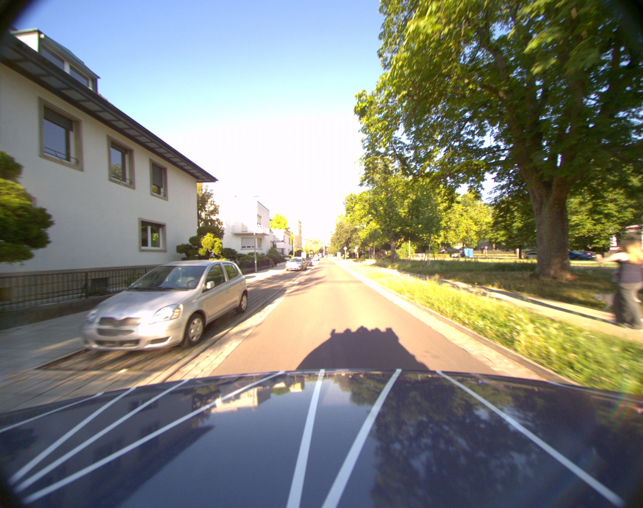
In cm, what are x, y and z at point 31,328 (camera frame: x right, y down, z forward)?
(-657, 162, 509)

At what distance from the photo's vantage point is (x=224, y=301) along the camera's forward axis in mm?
5152

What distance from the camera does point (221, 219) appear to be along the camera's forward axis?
26796mm

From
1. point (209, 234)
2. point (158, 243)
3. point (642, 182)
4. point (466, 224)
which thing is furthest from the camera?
point (466, 224)

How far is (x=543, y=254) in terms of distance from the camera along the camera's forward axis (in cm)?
856

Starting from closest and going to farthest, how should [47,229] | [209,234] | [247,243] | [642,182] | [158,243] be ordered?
[47,229], [642,182], [158,243], [209,234], [247,243]

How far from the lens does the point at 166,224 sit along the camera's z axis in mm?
13774

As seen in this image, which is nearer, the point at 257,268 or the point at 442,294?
the point at 442,294

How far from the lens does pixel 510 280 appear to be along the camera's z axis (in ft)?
32.6

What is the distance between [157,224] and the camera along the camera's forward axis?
1297 centimetres

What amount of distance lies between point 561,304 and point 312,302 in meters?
7.43

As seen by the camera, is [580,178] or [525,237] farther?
[525,237]

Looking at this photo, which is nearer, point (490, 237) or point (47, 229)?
point (47, 229)

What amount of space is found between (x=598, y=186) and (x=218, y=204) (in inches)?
1412

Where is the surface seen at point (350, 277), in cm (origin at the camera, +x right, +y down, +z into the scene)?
(214, 165, 1736)

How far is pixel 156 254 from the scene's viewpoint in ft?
42.2

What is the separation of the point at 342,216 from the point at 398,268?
143 feet

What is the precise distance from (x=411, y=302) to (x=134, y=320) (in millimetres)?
7204

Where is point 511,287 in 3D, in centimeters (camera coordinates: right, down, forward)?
(743, 123, 887)

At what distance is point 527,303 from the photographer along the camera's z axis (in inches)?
271

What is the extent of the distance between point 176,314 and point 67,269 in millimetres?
8566

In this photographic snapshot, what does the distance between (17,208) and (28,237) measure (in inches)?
26.0

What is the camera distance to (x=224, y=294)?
17.0ft
